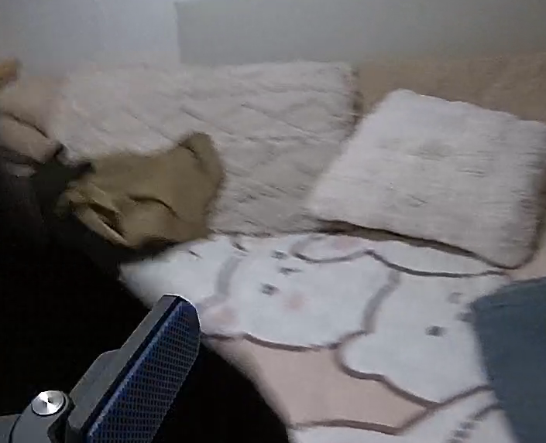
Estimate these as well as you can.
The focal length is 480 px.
Q1. At what distance from the camera does the spot at pixel [381, 334] appear? Use m.
A1. 0.599 meters

Q2. From where this photo was taken, how far away is the spot at pixel [312, 43]? Use m.
A2. 1.208 meters

Q3. How far does the spot at pixel [197, 223] sit from the spot at pixel [312, 43]? Use m.
A3. 0.616 meters

